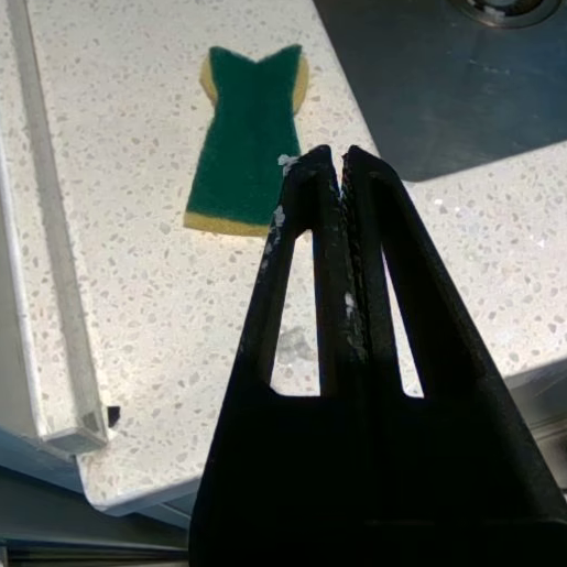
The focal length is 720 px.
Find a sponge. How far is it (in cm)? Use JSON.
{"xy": [254, 90], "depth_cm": 35.4}
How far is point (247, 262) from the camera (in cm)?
33.6
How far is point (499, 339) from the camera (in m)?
0.313
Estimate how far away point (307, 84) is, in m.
0.373
